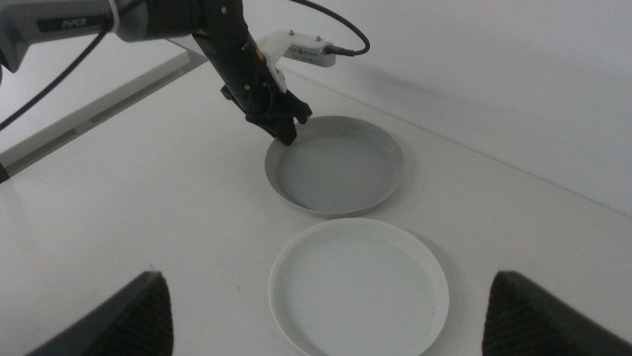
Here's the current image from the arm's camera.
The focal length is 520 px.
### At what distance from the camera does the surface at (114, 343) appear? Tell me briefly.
The depth is 8.6 cm.

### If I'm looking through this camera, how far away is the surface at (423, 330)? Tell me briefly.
The depth is 52.4 cm.

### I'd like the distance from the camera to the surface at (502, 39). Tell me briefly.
Looks like 61.3 cm.

